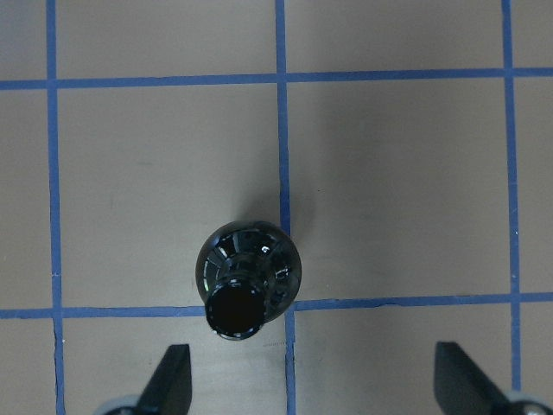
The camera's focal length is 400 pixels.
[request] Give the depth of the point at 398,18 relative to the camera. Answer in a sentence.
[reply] Along the camera's viewing axis, the point at 398,18 is 41.9 cm out.
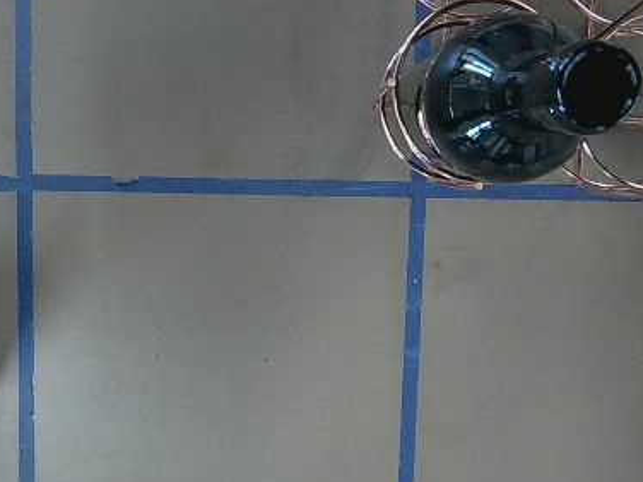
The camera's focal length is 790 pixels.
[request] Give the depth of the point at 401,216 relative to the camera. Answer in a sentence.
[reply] Along the camera's viewing axis, the point at 401,216 is 49.4 cm out.
